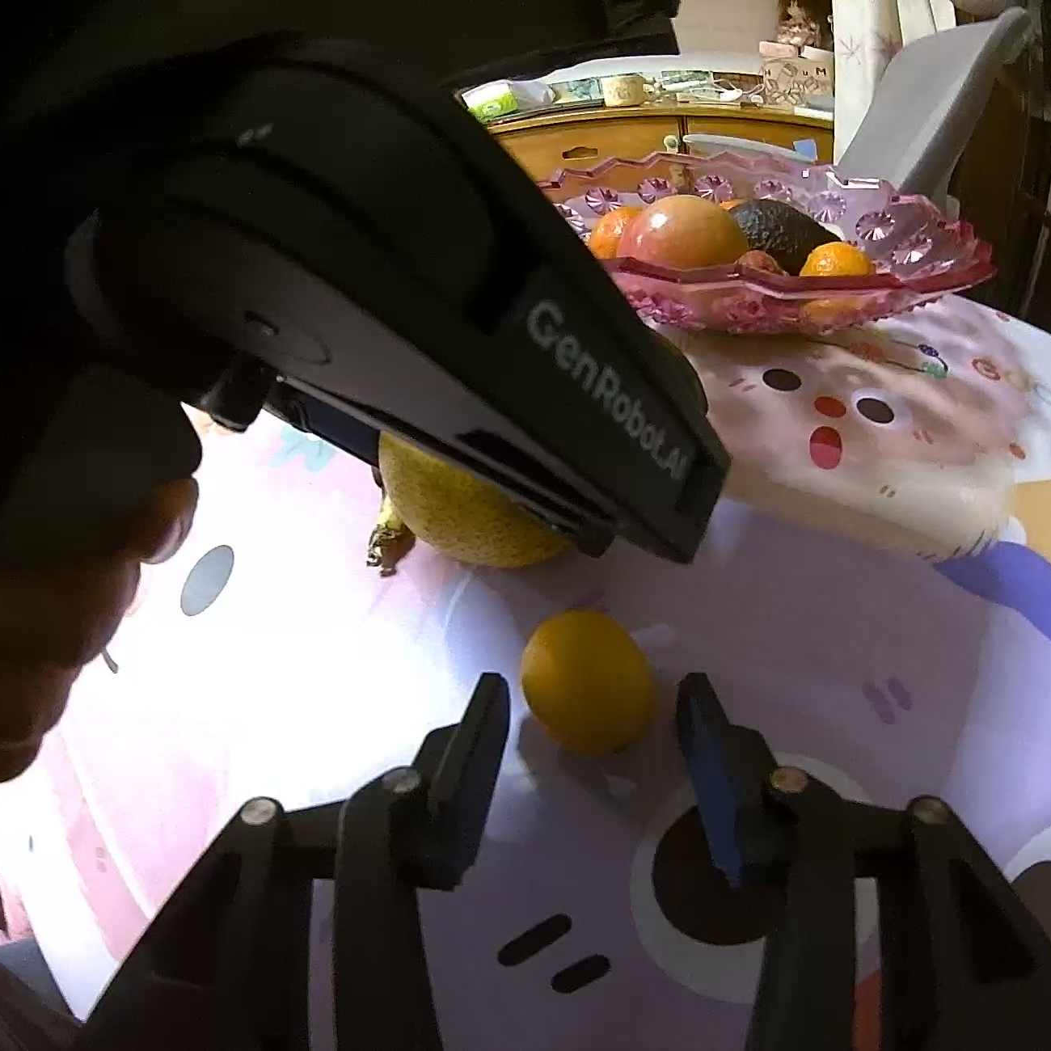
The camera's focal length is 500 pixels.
Jaw opening for the small yellow citrus at pixel (584, 677), in millimeters? Answer: 30 mm
For this image, determine the depth of the small yellow citrus at pixel (584, 677). Measure in millimeters. Answer: 111 mm
In this picture, how far from the camera is the dark avocado at pixel (773, 228), in millimeters? Answer: 201 mm
